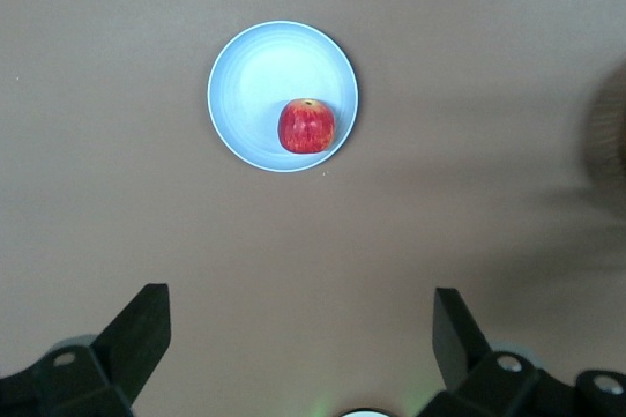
- Quick check: width of the light blue plate? [cm]
- Looks like 20.1 centimeters.
- Looking at the red apple, how wide is it? [cm]
- The red apple: about 7.1 centimeters.
- What depth does the camera see the light blue plate at? [cm]
- The light blue plate sits about 60.5 centimeters away.
- Estimate depth: the red apple. [cm]
- That's 55.2 centimeters.
